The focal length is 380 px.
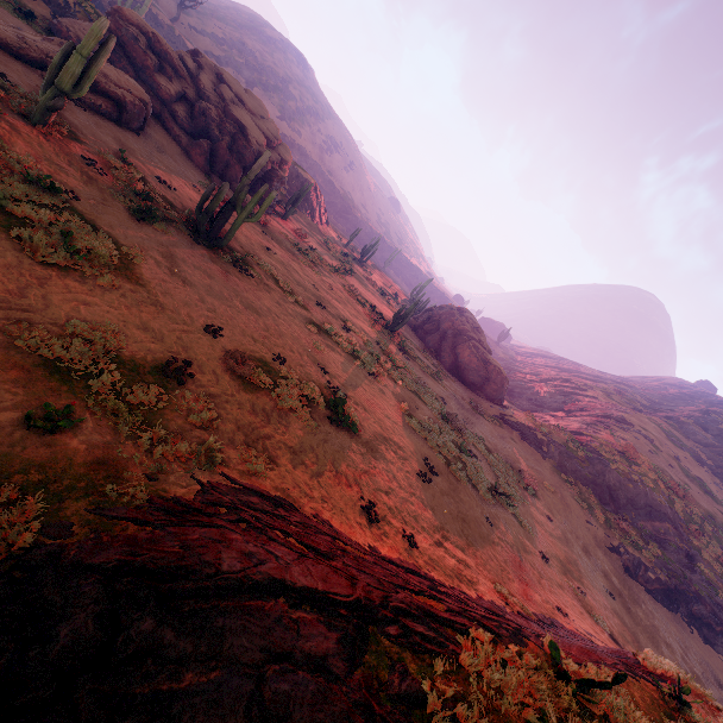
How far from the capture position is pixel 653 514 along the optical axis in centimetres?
2810

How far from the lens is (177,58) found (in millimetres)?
21431

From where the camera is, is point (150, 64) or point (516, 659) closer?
point (516, 659)

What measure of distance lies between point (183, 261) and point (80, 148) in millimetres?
5100

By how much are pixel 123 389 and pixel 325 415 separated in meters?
5.43

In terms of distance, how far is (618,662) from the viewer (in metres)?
6.57

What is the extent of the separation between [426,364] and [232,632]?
82.2 feet

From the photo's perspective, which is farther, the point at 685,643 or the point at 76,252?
the point at 685,643

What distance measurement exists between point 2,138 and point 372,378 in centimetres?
1308

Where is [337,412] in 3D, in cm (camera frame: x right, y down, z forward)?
(-72, 149, 1137)

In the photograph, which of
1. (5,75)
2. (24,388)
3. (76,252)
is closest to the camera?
(24,388)

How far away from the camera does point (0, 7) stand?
635 inches

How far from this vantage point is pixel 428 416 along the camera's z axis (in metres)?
18.2

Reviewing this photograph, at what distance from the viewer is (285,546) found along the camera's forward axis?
4.41 m

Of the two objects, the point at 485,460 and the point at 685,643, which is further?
the point at 685,643

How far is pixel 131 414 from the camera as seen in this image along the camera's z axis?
5951 millimetres

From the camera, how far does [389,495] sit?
9988 millimetres

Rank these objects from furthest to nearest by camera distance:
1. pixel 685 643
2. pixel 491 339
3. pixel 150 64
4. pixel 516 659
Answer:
pixel 491 339
pixel 685 643
pixel 150 64
pixel 516 659

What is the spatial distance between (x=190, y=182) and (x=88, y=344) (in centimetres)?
1500

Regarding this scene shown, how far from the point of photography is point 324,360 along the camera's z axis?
1373 cm

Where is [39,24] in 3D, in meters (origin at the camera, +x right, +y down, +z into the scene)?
(-15.18, -15.94, 17.90)

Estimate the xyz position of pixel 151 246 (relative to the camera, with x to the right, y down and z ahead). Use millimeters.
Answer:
(-5873, -3225, 10681)

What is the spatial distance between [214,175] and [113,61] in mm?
6718
